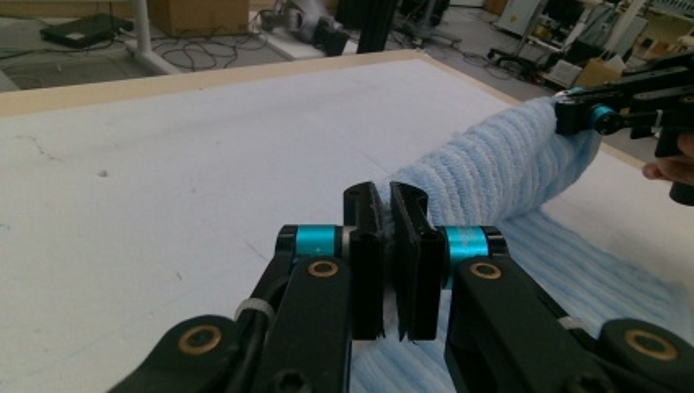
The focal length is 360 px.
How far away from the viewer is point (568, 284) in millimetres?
247

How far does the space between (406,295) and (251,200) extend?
17.8 cm

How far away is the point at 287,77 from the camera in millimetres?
414

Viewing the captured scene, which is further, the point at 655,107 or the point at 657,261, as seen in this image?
the point at 657,261

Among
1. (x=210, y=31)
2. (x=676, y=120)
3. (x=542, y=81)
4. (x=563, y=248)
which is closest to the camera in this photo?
(x=676, y=120)

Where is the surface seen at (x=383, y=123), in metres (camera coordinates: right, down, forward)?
(0.041, -0.076, 0.379)

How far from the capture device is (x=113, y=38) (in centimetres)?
176.1

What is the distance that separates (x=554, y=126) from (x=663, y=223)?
0.23m

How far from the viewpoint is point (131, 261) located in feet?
0.61

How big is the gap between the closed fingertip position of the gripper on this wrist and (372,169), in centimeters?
19.6

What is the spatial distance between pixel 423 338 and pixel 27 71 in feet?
6.33

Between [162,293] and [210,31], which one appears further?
[210,31]

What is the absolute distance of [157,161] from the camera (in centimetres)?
25.3

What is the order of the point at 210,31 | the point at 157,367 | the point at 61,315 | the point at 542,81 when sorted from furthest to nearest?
the point at 542,81, the point at 210,31, the point at 61,315, the point at 157,367

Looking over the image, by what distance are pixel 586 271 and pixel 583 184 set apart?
154 mm

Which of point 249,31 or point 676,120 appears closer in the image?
point 676,120

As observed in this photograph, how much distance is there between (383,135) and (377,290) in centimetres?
29.2

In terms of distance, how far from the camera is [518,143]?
0.677 ft

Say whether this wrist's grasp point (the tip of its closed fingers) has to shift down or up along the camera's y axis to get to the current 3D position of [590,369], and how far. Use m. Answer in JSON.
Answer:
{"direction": "down", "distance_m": 0.017}

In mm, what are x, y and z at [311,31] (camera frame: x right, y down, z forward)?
(-220, -1057, 2291)

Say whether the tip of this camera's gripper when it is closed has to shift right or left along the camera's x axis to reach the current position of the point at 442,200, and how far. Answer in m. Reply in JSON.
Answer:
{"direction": "right", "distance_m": 0.034}

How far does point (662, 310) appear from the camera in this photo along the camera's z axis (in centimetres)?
25.1

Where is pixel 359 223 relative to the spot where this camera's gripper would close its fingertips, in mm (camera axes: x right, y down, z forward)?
(-7, 0, -27)

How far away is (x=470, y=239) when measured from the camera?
0.08 metres

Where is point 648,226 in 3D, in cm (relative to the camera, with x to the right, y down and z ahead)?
(29.5, 3.1, 34.2)

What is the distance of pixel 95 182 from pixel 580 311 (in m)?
0.32

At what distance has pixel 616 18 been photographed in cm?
278.9
